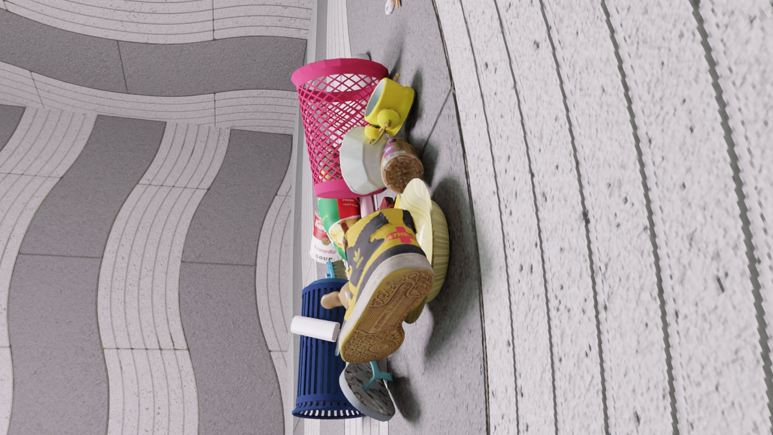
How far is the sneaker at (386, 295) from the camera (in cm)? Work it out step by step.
Edge pixels: (393, 208), (382, 358)
Actual size parallel to the image plane ≈ 18.8 cm
Size in pixels = √((393 - 382)² + (358 - 208)²) = 150 px
Focal length ≈ 550 px
Depth = focal length × actual size / size in pixels = 550 × 18.8 / 150 = 68.9 cm
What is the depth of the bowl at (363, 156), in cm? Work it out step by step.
Edge pixels: (362, 126), (363, 195)
Actual size parallel to the image plane ≈ 11.6 cm
Size in pixels = √((363 - 362)² + (195 - 126)²) = 69 px
Depth = focal length × actual size / size in pixels = 550 × 11.6 / 69 = 92.5 cm
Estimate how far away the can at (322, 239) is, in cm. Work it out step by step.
Edge pixels: (315, 210), (339, 260)
Actual size parallel to the image plane ≈ 13.7 cm
Size in pixels = √((339 - 315)² + (260 - 210)²) = 55 px
Depth = focal length × actual size / size in pixels = 550 × 13.7 / 55 = 137.0 cm
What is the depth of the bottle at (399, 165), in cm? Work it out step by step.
Edge pixels: (399, 137), (399, 193)
Actual size parallel to the image plane ≈ 8.5 cm
Size in pixels = 193 - 137 = 56 px
Depth = focal length × actual size / size in pixels = 550 × 8.5 / 56 = 83.5 cm
